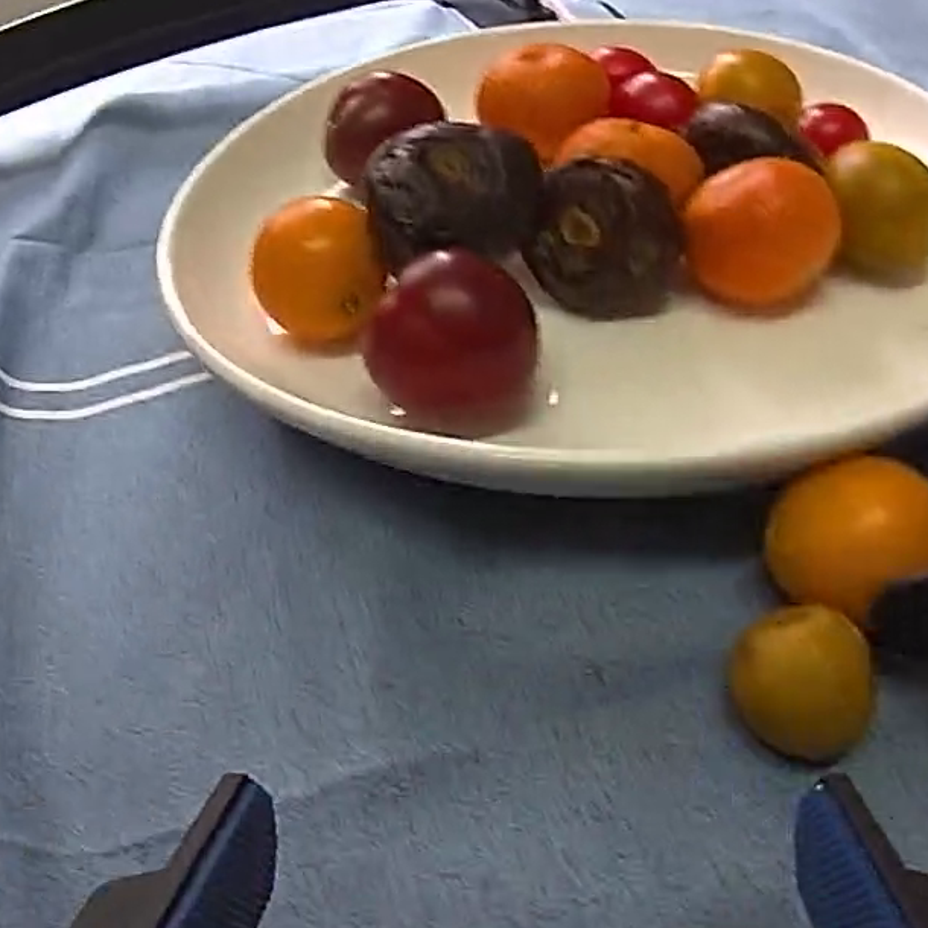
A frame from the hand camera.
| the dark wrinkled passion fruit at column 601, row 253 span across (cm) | 3.7 |
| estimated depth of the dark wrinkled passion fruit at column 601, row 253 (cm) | 22.6 |
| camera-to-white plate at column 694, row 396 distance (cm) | 22.2 |
